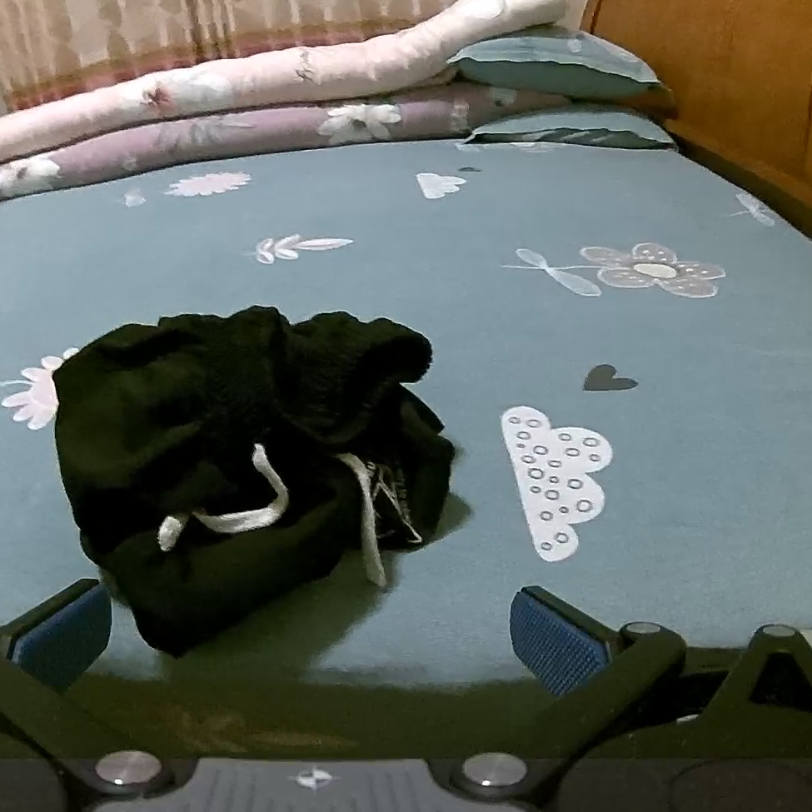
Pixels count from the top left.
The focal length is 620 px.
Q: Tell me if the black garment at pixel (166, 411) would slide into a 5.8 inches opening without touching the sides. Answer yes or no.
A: no
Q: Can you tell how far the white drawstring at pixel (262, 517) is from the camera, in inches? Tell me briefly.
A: 11.1 inches from the camera.
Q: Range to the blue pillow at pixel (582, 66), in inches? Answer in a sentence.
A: The camera is 35.5 inches from the blue pillow at pixel (582, 66).
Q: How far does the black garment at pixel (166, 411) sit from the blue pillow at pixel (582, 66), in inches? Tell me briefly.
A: Straight line: 41.8 inches.
